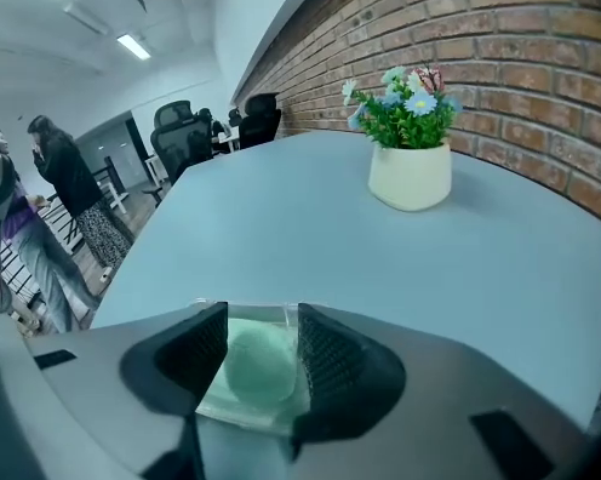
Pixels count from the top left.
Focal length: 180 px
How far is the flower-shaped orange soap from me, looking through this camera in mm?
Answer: No flower-shaped orange soap in view.
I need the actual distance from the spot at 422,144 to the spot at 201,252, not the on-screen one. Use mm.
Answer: 327 mm.
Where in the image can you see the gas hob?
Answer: Not visible.
